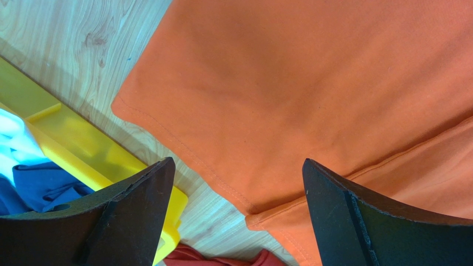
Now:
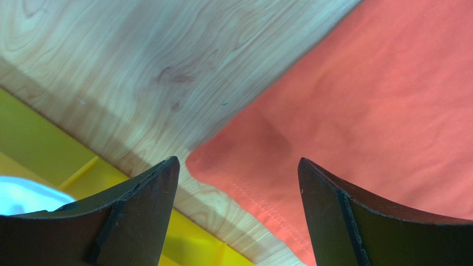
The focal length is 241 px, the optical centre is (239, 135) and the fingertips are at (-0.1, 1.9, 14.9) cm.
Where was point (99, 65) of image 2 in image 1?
[50, 36]
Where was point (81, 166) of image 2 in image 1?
[47, 107]
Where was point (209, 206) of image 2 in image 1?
[144, 144]
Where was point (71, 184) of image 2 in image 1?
[39, 119]
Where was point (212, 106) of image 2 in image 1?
[122, 61]
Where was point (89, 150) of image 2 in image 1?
[58, 100]
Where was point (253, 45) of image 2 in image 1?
[133, 10]
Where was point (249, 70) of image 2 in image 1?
[137, 30]
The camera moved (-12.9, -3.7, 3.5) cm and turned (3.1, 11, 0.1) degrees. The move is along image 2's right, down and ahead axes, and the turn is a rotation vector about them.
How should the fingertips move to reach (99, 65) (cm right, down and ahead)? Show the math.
In image 1: (50, 36)
Lens distortion: small
With the camera's turn undone = (50, 36) rotated by (-3.1, -11, -0.1) degrees = (-33, 34)
Shift in x = -33 − 99 = -132 px
Pixels from centre = -33 − 239 = -272 px
Depth = (focal length × move right − pixels from centre × move ahead) / shift = (241 × (-12.9) − (-272) × 3.5) / (-132) = (-3108.9 − (-952)) / (-132) = -2156.9 / (-132) = 16.3 cm
Right of the camera ≈ -9.6 cm
Down from the camera ≈ -4.8 cm
Offset = (right, down, depth) − fingertips = (-9.6, -4.8, 16.3) − (-0.1, 1.9, 14.9) = (-9.5, -6.7, 1.4) cm
Between the fingers? no
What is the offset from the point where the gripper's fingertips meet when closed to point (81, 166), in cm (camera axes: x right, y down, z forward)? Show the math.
In image 1: (47, 107)
Lens distortion: small
With the camera's turn undone = (47, 107) rotated by (-3.1, -11, -0.1) degrees = (-42, 116)
Shift in x = -42 − 81 = -123 px
Pixels from centre = -42 − 239 = -281 px
Depth = (focal length × move right − pixels from centre × move ahead) / shift = (241 × (-12.9) − (-281) × 3.5) / (-123) = (-3108.9 − (-983.5)) / (-123) = -2125.4 / (-123) = 17.3 cm
Right of the camera ≈ -11.5 cm
Down from the camera ≈ 2.3 cm
Offset = (right, down, depth) − fingertips = (-11.5, 2.3, 17.3) − (-0.1, 1.9, 14.9) = (-11.4, 0.4, 2.4) cm
Between the fingers? no
